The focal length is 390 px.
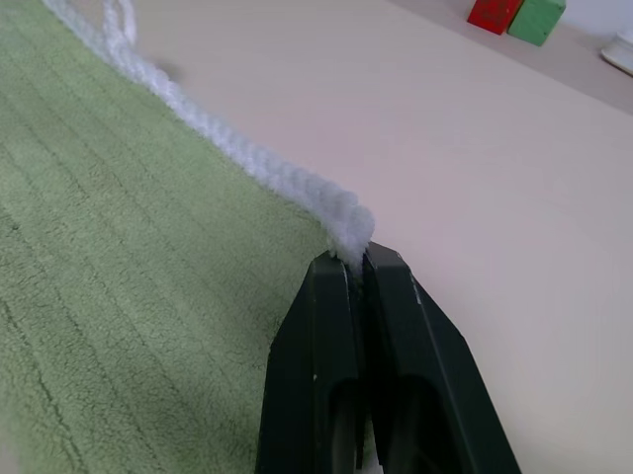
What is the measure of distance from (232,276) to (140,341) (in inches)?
1.13

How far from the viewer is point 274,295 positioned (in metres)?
0.10

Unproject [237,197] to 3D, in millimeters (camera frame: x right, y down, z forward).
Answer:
(-23, -12, 121)

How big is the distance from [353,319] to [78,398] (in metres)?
0.07

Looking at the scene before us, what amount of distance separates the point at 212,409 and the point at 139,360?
22 mm

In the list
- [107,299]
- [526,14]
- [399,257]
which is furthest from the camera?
[526,14]

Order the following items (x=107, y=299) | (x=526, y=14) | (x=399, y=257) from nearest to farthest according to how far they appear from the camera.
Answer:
1. (x=399, y=257)
2. (x=107, y=299)
3. (x=526, y=14)

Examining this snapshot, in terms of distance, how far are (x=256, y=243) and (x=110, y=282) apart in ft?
0.14

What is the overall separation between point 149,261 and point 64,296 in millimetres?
24

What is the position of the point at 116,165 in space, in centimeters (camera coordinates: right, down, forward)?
(-6.8, -2.5, 13.6)

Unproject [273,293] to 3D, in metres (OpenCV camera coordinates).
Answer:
(-0.010, 0.015, 0.105)

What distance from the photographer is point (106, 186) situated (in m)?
0.13

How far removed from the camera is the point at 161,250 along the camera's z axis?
0.379 ft

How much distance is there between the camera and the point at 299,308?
0.233 ft

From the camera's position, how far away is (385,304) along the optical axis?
0.07 meters

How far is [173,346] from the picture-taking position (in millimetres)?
100

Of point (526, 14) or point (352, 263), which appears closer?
point (352, 263)

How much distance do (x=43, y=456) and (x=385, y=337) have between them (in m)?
0.08

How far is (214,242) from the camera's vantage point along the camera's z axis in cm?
11.4

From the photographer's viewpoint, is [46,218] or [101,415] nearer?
[101,415]

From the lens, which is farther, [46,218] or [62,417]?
[46,218]

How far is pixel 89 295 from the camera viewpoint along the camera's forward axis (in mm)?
106

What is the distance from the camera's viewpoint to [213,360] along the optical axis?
9.9 centimetres
